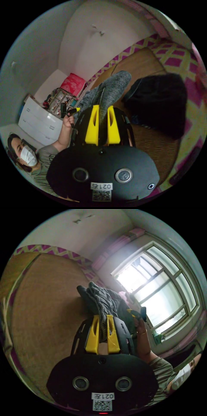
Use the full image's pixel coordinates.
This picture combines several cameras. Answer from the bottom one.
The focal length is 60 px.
* **range delta the spot at pixel (153,337) minus the spot at pixel (59,350) (cm):** 77.4
* **camera range gap the spot at pixel (57,353) over the spot at pixel (94,363) (cm):** 15.7
* **the spot at pixel (138,307)/the spot at pixel (79,352) farther from lens:** spot at pixel (138,307)
* **the spot at pixel (58,355) depth (cm):** 19.9
* **distance from the spot at pixel (59,350) to the spot at pixel (153,337) (cm):** 149.9
* **spatial distance the spot at pixel (79,352) to the spot at pixel (57,353) (cm):** 28.6
